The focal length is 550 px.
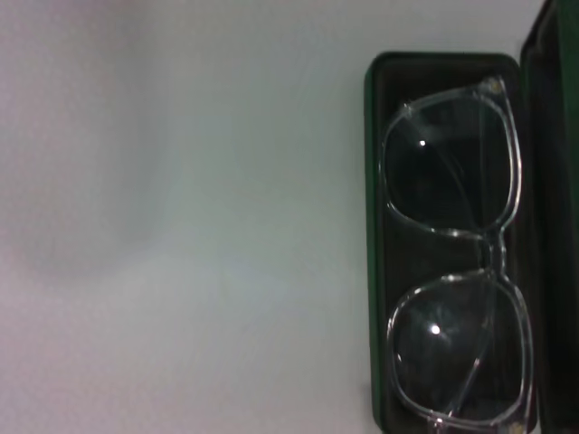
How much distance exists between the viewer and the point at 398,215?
0.765ft

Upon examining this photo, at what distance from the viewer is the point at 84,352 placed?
0.226 meters

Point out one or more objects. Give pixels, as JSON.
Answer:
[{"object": "clear glasses", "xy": [457, 289]}]

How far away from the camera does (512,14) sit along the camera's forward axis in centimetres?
25.8

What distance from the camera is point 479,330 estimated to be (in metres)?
0.232

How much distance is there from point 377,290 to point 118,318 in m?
0.109

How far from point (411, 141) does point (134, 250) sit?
12.7 cm

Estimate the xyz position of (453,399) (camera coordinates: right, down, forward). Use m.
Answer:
(0.065, 0.075, 0.228)

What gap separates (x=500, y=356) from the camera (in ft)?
0.758

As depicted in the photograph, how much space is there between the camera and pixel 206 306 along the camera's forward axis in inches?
9.13

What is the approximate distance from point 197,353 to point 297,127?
0.107 m

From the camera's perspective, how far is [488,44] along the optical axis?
256 mm

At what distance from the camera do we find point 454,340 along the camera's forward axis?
0.758ft

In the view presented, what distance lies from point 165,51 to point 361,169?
0.102 metres

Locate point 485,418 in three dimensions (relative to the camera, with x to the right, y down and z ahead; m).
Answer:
(0.078, 0.083, 0.228)
